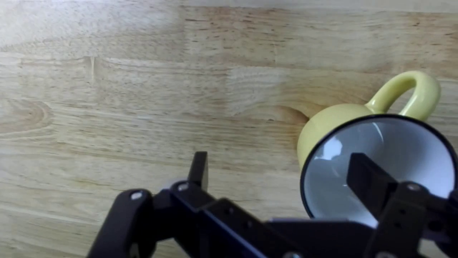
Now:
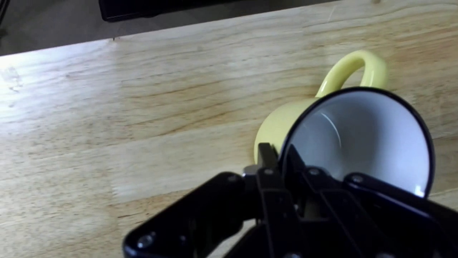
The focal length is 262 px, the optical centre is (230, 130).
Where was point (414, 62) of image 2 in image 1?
out of view
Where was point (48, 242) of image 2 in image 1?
[124, 27]
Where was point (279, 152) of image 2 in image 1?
on the gripper
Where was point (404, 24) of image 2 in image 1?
out of view
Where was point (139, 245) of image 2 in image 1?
on the gripper
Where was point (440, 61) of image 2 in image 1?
out of view
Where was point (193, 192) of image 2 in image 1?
on the gripper
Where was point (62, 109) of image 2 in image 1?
out of view
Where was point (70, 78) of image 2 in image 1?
out of view
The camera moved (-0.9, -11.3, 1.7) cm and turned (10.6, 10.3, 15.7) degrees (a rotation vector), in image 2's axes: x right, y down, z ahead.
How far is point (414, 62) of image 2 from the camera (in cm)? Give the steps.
Same point in image 1: out of view, so can't triangulate
Depth ~ 24.2 cm
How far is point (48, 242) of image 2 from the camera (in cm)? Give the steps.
Same point in image 1: (124, 27)
Lens distortion: small
With the camera's turn undone = (124, 27) rotated by (-10.6, -10.3, -15.7) degrees = (52, 112)
Shift in y = 112 - 242 = -130 px
Pixels from centre = 112 - 130 = -18 px
Depth = (focal length * move down - pixels from centre * move ahead) / shift = (262 * (-11.3) - (-18) * 1.7) / (-130) = (-2960.6 - (-30.6)) / (-130) = -2930 / (-130) = 22.5 cm
